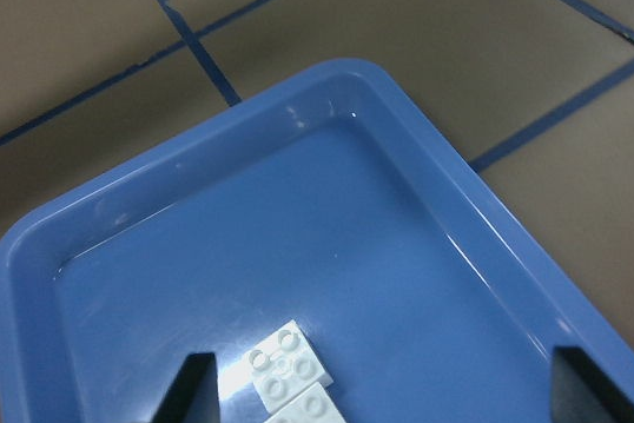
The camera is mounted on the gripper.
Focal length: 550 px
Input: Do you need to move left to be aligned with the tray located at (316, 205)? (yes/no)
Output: Yes
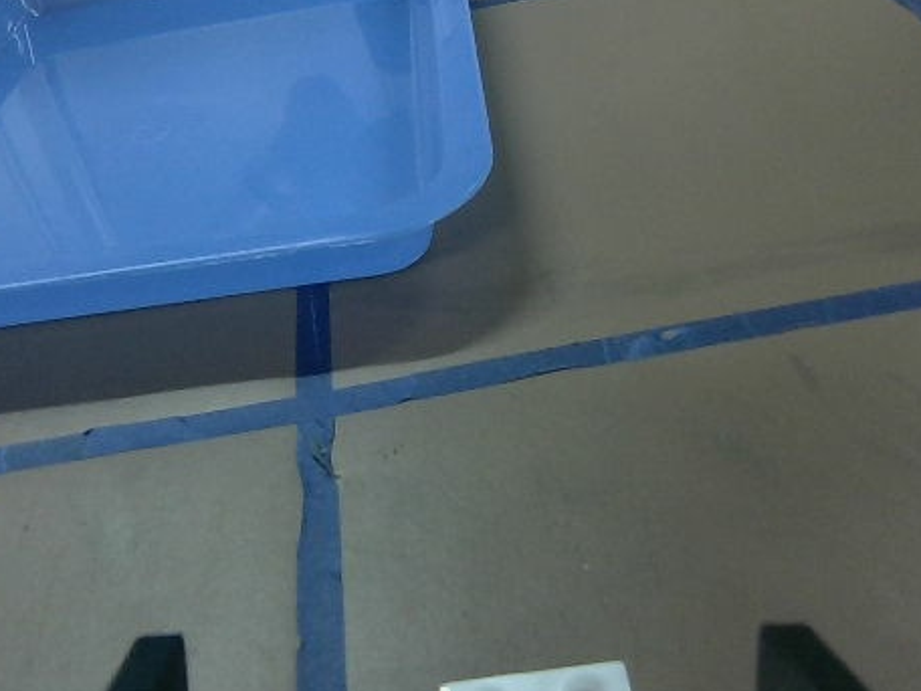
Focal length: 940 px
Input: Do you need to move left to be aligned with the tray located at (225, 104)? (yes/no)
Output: Yes
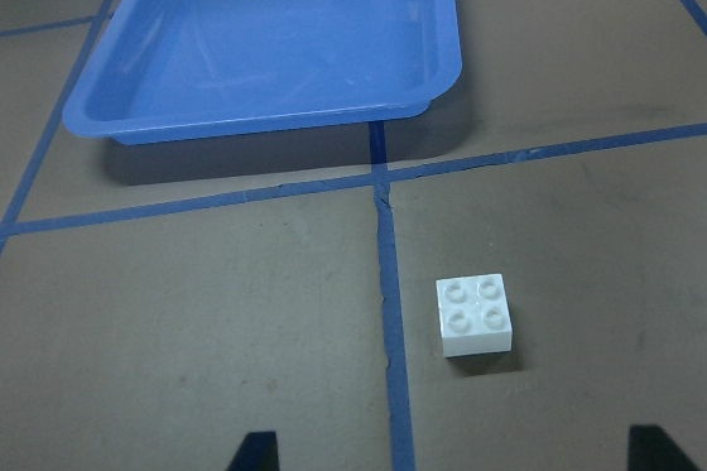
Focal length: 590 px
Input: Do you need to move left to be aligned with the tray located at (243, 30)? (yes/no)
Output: Yes
